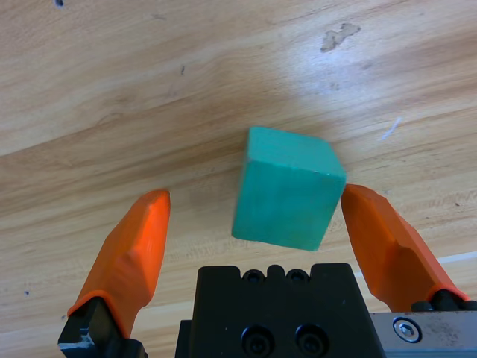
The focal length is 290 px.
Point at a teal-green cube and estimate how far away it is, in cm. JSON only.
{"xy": [294, 175], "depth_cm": 11.6}
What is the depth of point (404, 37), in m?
0.13
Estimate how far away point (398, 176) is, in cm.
15.8
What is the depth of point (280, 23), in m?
0.12
